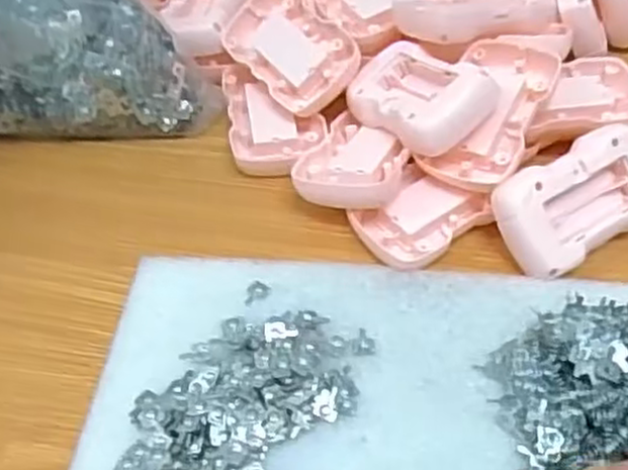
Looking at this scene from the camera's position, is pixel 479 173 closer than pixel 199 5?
Yes

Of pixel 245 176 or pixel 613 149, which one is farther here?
pixel 245 176

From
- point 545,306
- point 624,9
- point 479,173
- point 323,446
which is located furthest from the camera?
point 624,9

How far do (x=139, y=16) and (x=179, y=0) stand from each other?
0.279 feet

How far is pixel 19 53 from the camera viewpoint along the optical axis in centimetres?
42.9

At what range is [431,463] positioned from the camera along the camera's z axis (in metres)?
0.305

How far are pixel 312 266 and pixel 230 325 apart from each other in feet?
0.176

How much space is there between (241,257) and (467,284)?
0.115 metres

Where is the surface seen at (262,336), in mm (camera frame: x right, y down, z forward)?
(-23, 46, 342)

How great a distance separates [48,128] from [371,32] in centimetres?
19.7

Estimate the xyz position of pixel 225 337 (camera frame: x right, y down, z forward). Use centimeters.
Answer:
(-4.1, 4.7, 34.5)

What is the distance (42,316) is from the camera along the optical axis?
0.373 meters

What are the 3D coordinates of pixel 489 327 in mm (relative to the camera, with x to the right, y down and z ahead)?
(82, 43, 346)

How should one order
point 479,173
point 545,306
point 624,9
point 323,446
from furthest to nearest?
1. point 624,9
2. point 479,173
3. point 545,306
4. point 323,446

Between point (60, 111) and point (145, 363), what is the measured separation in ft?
0.563

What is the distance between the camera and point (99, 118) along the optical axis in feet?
1.414

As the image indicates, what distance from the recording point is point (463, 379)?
329 mm

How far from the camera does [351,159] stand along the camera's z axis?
394mm

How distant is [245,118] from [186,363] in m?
0.168

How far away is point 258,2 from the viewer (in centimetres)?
46.0

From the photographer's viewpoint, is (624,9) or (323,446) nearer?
(323,446)

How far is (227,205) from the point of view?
1.334 ft

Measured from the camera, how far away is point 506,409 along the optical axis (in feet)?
1.029
